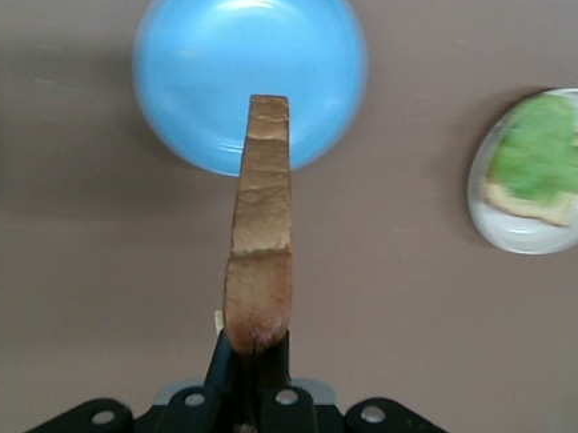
What would you say the width of the bread slice at (261, 224) is?
Answer: 1.9cm
Distance from the bread slice at (261, 224) to the blue plate at (196, 59)?
Answer: 32.9cm
Which is closer to the camera if you compare the bread slice at (261, 224) and the blue plate at (196, 59)?
Answer: the bread slice
